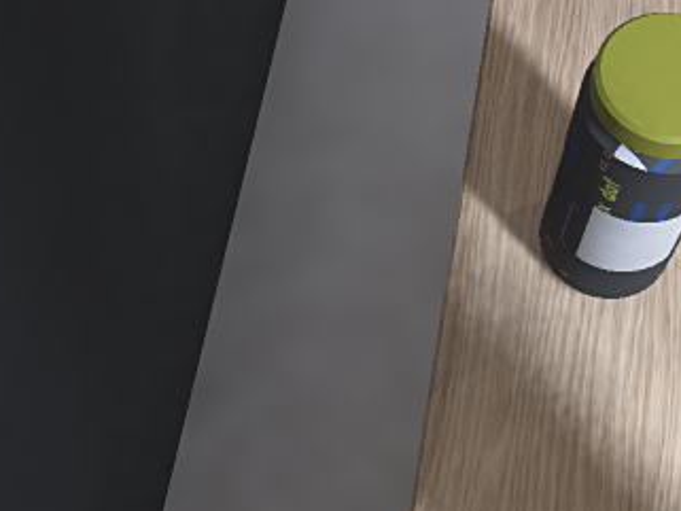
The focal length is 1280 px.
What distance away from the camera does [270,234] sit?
1.334 m

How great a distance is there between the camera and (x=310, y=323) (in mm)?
1294

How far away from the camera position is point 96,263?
0.850 metres

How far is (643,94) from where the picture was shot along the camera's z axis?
47.0 cm

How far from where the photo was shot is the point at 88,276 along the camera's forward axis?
83.6 centimetres

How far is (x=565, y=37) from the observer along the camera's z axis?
66.1 centimetres

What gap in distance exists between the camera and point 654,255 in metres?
0.555

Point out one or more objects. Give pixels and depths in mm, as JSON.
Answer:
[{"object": "jar", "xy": [641, 151], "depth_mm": 474}]

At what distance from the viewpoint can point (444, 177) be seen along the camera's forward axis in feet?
4.456
